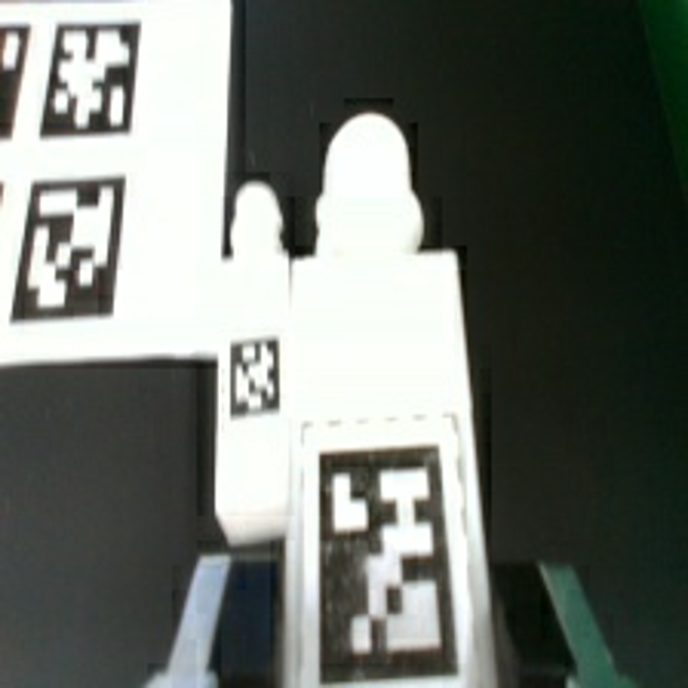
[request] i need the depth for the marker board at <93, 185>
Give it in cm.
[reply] 24.3 centimetres
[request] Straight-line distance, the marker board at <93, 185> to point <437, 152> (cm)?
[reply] 17.5 centimetres
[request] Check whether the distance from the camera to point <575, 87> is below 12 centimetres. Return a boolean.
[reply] False
